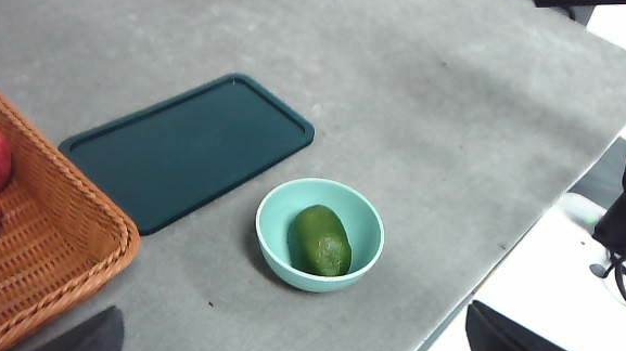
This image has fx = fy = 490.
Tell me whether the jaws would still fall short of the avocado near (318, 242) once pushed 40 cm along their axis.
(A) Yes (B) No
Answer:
(B) No
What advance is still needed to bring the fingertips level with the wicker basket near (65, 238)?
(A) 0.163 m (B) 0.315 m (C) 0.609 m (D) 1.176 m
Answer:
(B) 0.315 m
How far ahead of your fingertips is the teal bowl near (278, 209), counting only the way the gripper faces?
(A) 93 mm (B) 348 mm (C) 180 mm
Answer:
(B) 348 mm
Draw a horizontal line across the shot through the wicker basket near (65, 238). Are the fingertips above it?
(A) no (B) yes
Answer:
(A) no
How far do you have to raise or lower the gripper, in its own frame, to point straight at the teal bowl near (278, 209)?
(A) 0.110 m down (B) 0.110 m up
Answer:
(A) 0.110 m down
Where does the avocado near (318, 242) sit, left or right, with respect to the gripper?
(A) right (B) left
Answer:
(A) right
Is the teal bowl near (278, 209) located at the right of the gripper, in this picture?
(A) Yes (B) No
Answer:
(B) No
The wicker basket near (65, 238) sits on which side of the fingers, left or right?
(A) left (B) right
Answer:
(A) left
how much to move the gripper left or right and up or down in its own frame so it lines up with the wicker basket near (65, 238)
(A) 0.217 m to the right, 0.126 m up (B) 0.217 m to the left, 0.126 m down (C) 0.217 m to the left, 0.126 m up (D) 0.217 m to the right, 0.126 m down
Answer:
(B) 0.217 m to the left, 0.126 m down
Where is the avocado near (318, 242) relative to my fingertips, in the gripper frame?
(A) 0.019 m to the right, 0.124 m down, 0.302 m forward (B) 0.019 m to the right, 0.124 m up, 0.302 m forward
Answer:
(A) 0.019 m to the right, 0.124 m down, 0.302 m forward
